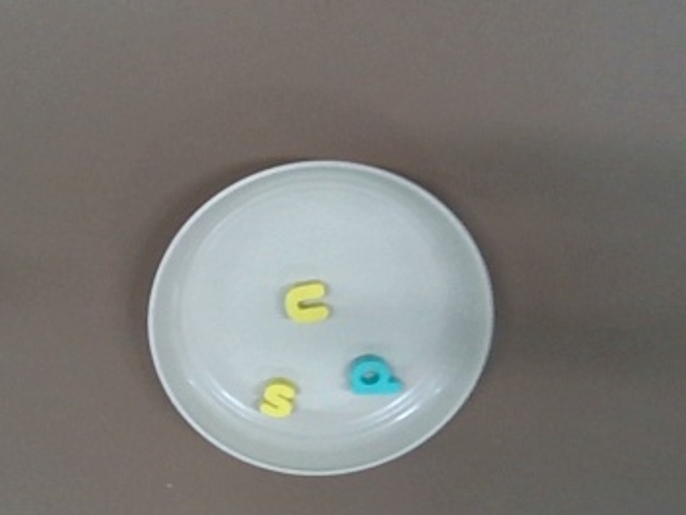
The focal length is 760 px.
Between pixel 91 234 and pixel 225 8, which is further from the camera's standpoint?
pixel 91 234

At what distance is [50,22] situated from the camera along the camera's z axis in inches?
15.59

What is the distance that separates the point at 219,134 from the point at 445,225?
13.5 centimetres

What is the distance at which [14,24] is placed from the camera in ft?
1.296

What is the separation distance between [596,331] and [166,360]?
26.3 cm

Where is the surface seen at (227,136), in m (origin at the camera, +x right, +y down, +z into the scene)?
(-0.065, -0.067, 0.423)

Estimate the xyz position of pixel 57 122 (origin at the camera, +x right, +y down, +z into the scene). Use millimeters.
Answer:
(-158, -75, 413)

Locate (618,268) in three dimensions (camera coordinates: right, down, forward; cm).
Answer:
(16.3, 0.7, 46.4)

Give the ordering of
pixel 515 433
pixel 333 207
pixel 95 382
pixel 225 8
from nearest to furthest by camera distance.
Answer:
pixel 225 8 < pixel 333 207 < pixel 95 382 < pixel 515 433

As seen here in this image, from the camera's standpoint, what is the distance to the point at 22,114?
410 millimetres

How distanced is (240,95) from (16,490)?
0.301m

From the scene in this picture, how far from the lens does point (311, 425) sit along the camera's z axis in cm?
47.9

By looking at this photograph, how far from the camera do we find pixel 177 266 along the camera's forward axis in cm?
42.8

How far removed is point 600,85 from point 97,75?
274mm

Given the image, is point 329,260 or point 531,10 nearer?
point 531,10

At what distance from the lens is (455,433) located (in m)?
0.495

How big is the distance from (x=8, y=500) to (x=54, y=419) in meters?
0.073

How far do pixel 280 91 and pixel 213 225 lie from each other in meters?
0.082

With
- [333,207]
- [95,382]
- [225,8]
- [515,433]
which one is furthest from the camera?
[515,433]

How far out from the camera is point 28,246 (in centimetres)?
43.5

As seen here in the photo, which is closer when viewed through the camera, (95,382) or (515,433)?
(95,382)

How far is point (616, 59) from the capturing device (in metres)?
0.425

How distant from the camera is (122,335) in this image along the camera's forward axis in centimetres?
45.7
